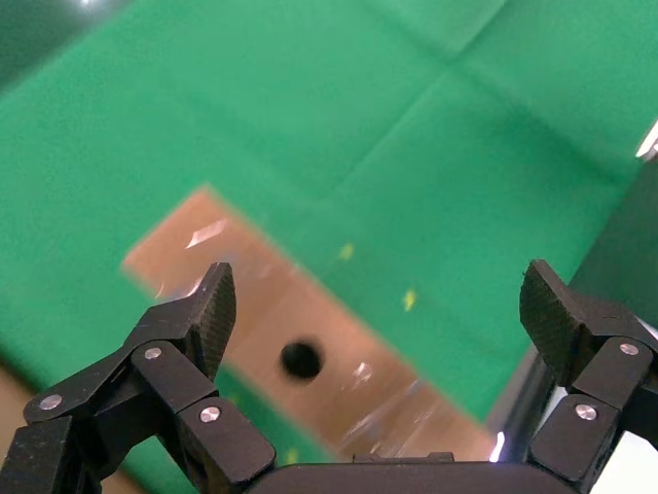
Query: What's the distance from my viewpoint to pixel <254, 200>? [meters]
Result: 0.466 m
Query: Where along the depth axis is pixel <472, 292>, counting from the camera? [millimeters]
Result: 474 mm
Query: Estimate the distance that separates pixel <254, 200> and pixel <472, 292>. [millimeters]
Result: 251 mm
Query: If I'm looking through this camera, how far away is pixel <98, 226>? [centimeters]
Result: 43.5 cm
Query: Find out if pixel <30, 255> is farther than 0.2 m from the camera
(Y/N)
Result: Y
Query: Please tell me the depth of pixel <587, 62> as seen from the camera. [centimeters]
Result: 59.0 cm
